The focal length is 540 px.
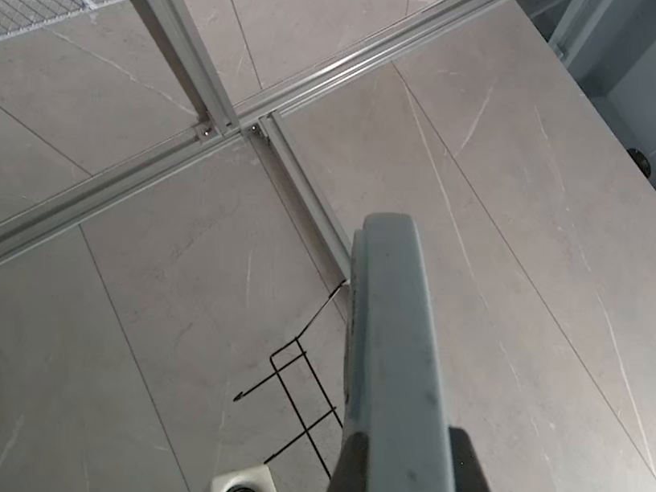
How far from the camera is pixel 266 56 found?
0.73m

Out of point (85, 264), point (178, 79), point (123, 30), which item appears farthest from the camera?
point (85, 264)

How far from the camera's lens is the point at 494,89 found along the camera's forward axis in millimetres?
819

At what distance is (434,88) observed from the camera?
2.710 feet

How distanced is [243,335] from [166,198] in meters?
0.22

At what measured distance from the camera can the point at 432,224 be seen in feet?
2.57

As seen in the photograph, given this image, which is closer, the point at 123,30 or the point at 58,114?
the point at 123,30

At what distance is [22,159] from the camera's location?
2.246ft

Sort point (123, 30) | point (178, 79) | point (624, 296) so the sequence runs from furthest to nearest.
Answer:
point (624, 296)
point (178, 79)
point (123, 30)

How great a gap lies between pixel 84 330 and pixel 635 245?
0.77 meters

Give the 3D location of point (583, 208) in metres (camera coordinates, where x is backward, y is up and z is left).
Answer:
(-0.768, 0.053, -0.387)

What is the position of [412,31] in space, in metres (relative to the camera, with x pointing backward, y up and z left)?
(-0.828, 0.326, -0.137)

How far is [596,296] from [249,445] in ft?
1.65

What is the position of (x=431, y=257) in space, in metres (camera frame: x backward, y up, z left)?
(-0.772, -0.012, -0.152)

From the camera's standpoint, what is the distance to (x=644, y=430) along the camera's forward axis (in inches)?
27.64

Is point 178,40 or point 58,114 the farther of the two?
point 58,114

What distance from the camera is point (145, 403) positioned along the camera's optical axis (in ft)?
2.51

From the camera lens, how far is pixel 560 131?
79.7 centimetres

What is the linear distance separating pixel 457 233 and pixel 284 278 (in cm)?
25.3

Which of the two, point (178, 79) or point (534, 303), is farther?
point (534, 303)

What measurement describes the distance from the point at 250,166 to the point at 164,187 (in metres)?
0.12

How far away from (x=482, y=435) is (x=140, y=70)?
598mm

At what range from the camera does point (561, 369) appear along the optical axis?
0.73 metres
